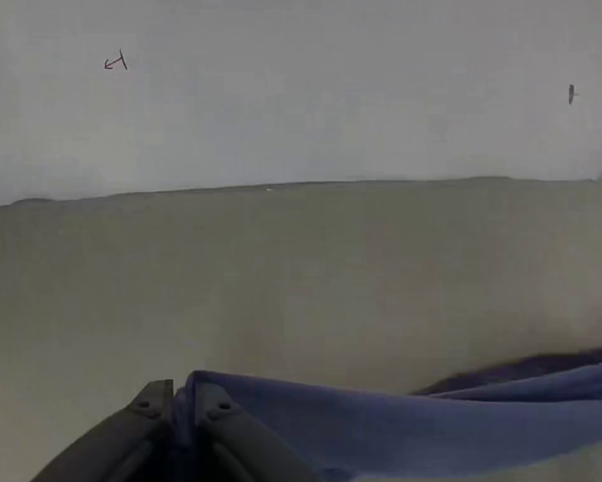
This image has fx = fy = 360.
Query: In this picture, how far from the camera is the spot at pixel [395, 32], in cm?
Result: 57.1
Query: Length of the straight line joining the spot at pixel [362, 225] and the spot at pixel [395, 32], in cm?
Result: 34.9
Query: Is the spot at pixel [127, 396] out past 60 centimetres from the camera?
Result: Nope
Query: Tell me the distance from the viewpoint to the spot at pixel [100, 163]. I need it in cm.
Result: 66.4
